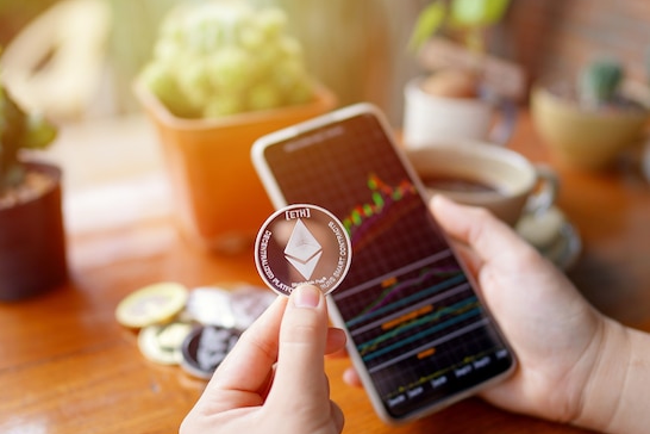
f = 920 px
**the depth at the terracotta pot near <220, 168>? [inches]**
About 22.3 in.

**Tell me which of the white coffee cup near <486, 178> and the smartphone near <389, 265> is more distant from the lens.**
The white coffee cup.

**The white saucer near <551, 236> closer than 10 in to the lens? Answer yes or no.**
No.

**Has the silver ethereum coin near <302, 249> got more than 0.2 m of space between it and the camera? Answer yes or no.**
Yes.

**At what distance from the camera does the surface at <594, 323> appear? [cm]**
About 46.9 cm.

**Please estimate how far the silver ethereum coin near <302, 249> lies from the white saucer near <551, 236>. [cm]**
About 23.4 cm.

